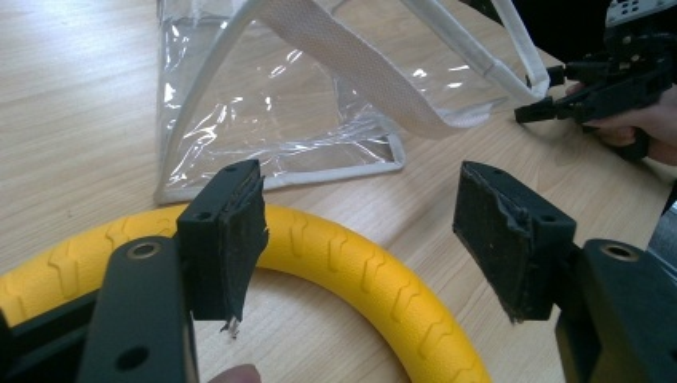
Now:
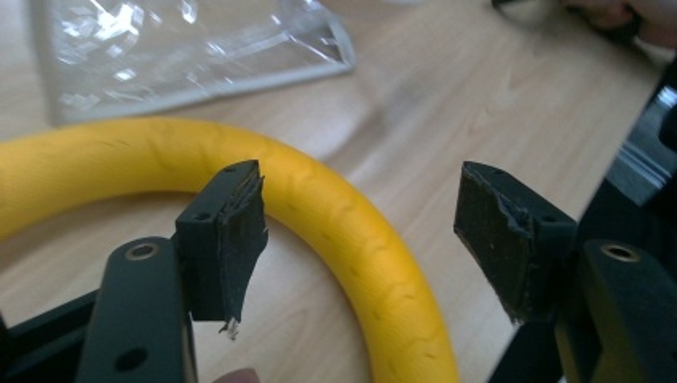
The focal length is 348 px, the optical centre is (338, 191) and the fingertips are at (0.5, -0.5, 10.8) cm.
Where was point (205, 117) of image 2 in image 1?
[278, 201]
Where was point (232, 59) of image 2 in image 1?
[303, 154]
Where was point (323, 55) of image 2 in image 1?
[378, 156]
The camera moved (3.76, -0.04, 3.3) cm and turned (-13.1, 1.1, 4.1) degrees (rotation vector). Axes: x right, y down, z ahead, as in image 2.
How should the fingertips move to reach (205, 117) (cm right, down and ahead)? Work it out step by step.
Same point in image 1: (278, 201)
Lens distortion: small
Corrected for the turn = (278, 201) rotated by (13.1, -1.1, -4.1) degrees = (268, 125)
Shift in x = 268 − 205 = 63 px
Pixels from centre = 268 − 338 = -70 px
Depth = (focal length × move right − pixels from centre × move ahead) / shift = (348 × 3.76 − (-70) × 3.3) / 63 = (1308.48 − (-231)) / 63 = 1539.48 / 63 = 24.4 cm
Right of the camera = (x − centre x) × depth / focal length = (205 − 338) × 24.4 / 348 = -9.3 cm
Down from the camera = (y − centre y) × depth / focal length = (117 − 191) × 24.4 / 348 = -5.2 cm
From the fingertips = (right, down, depth) − fingertips = (-9.3, -5.2, 24.4) − (0.5, -0.5, 10.8) = (-9.8, -4.7, 13.6) cm
Between the fingers? no
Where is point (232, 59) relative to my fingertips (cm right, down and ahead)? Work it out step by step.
Same point in image 1: (303, 154)
Lens distortion: small
Corrected for the turn = (303, 154) rotated by (13.1, -1.1, -4.1) degrees = (289, 73)
Shift in x = 289 − 232 = 57 px
Pixels from centre = 289 − 338 = -49 px
Depth = (focal length × move right − pixels from centre × move ahead) / shift = (348 × 3.76 − (-49) × 3.3) / 57 = (1308.48 − (-161.7)) / 57 = 1470.18 / 57 = 25.8 cm
Right of the camera = (x − centre x) × depth / focal length = (232 − 338) × 25.8 / 348 = -7.9 cm
Down from the camera = (y − centre y) × depth / focal length = (59 − 191) × 25.8 / 348 = -9.8 cm
From the fingertips = (right, down, depth) − fingertips = (-7.9, -9.8, 25.8) − (0.5, -0.5, 10.8) = (-8.4, -9.3, 15.0) cm
Between the fingers? no
